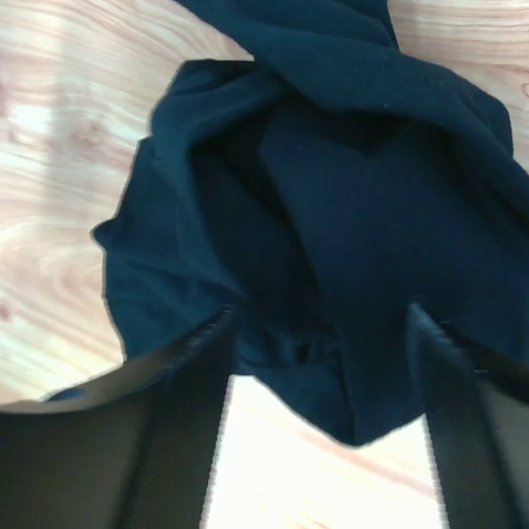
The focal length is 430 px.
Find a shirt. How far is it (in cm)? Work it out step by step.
Location: (364, 197)
Opposite edges: (299, 414), (421, 61)
Size in the image = √((421 - 299)² + (414 - 61)²) = 373 px
Actual size ≈ 15.1 cm
Distance = focal length × actual size / size in the image = 430 × 15.1 / 373 = 17.4 cm
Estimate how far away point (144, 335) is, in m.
0.262
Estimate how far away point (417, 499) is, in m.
0.260
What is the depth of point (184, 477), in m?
0.097
